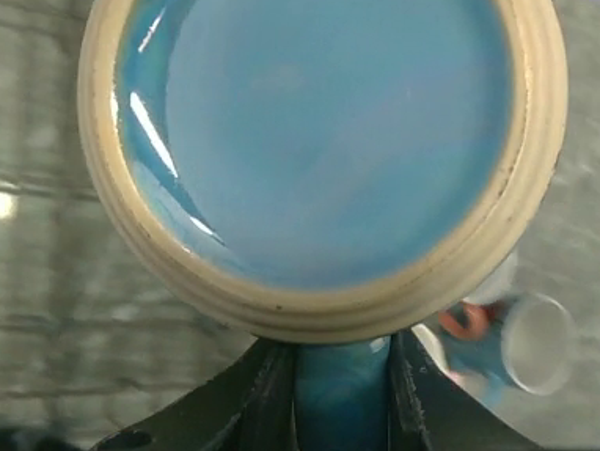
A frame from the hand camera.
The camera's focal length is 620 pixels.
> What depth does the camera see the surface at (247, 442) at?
8.2cm
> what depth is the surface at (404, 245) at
9.6cm
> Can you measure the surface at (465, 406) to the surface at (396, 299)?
2.0cm
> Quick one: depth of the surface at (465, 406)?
8.8cm
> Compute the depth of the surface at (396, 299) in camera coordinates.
9.6cm
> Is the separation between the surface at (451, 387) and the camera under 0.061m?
nope
